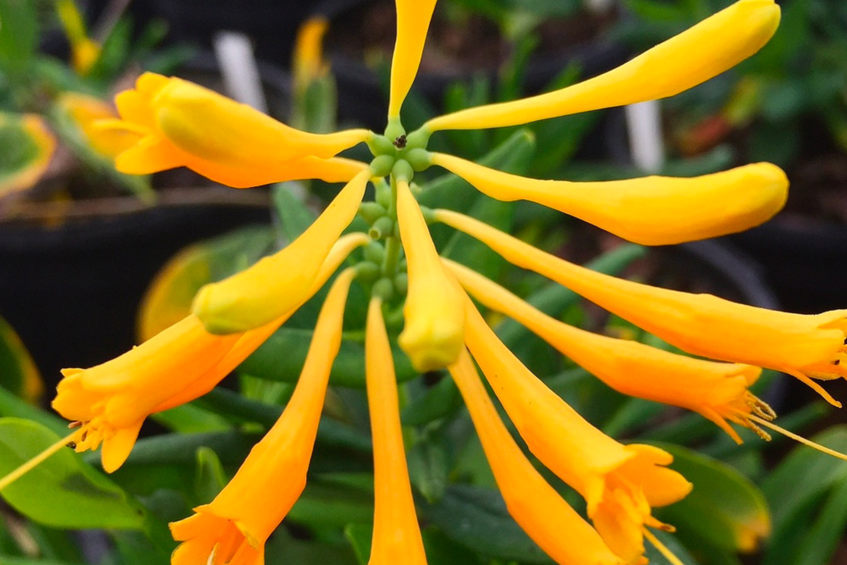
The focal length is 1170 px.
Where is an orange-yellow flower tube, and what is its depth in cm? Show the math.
Position in the image: (645, 199)
Edges: (432, 161), (780, 206)
Size in the image = √((780 − 432)² + (206 − 161)²) = 351 px
Physical size ≈ 3.6 cm
Depth = focal length × physical size / size in the image = 1170 × 3.6 / 351 = 12.0 cm
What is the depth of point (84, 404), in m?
0.121
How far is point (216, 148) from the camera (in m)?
0.117
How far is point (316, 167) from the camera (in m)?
0.133
